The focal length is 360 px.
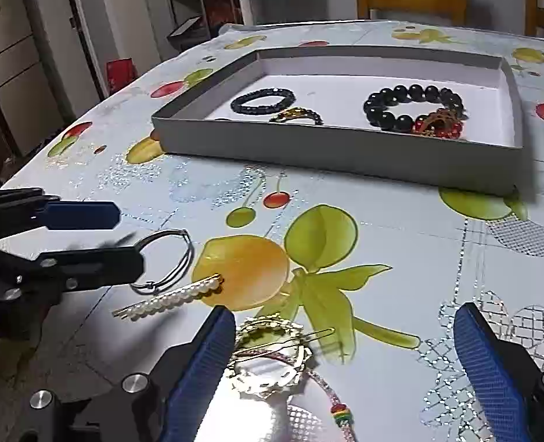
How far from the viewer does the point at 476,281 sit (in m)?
0.152

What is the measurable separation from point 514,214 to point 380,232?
0.084 metres

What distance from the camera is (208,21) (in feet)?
7.635

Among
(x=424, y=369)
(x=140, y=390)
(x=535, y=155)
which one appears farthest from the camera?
(x=535, y=155)

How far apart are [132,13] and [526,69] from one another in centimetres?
255.2

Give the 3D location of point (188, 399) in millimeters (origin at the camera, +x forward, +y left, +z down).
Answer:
(81, 23, 44)

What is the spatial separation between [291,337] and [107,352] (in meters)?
0.101

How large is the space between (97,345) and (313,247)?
135 mm

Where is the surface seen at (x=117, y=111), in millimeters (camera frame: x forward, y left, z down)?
(470, 230, -154)

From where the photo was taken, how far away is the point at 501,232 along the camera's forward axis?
170 millimetres

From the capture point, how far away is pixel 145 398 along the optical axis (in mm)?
74

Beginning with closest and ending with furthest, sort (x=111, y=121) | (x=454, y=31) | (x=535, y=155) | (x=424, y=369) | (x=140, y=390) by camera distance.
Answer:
(x=140, y=390), (x=424, y=369), (x=535, y=155), (x=111, y=121), (x=454, y=31)

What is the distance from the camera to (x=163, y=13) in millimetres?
2315

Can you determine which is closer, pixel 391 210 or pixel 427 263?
pixel 427 263

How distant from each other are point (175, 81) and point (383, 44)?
1.059 feet

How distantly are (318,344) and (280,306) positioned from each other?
2.8 cm

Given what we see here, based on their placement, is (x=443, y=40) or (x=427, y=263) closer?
(x=427, y=263)

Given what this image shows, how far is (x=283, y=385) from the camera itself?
5.45 inches

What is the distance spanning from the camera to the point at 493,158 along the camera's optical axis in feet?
0.570

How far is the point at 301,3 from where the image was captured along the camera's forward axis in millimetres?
1340

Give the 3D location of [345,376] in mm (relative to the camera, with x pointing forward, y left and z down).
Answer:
(135, -28, 64)

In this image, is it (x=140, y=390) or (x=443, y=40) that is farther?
(x=443, y=40)

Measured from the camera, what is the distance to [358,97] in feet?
1.074
